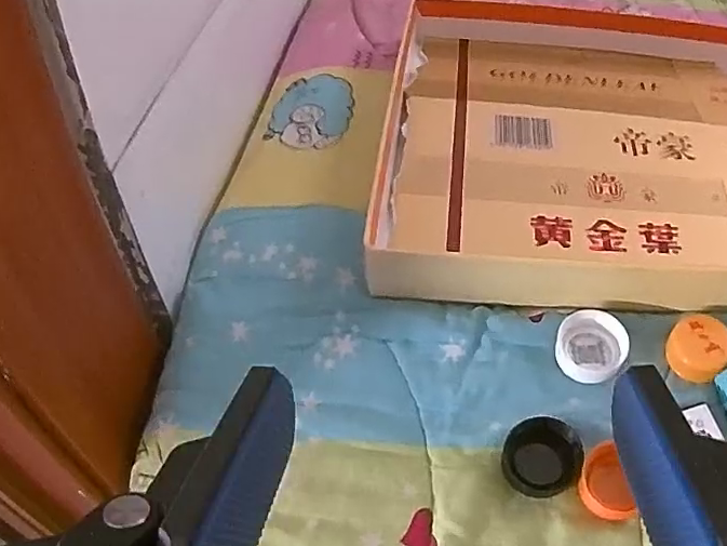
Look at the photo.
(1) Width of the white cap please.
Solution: 3.2 centimeters.
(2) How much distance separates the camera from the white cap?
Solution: 27.5 centimeters.
